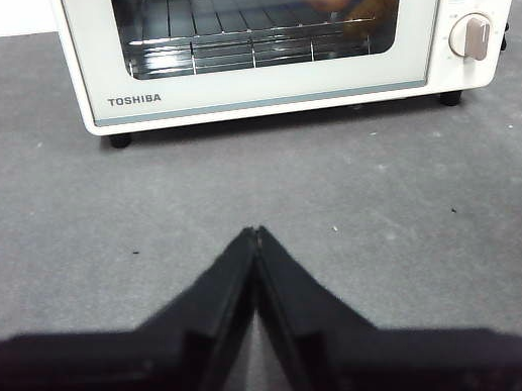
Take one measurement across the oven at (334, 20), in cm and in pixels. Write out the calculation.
Physical size ≈ 35.3 cm
Edges: (57, 20), (506, 20)
Apparent size = 506 - 57 = 449 px
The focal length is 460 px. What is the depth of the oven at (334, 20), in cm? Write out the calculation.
Distance from the camera = focal length × physical size / apparent size = 460 × 35.3 / 449 = 36.2 cm
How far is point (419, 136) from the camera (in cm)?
40.1
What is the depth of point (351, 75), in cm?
39.3
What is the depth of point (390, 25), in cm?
37.4
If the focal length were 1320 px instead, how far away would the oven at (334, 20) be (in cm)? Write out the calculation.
Distance from the camera = focal length × physical size / apparent size = 1320 × 35.3 / 449 = 103.8 cm
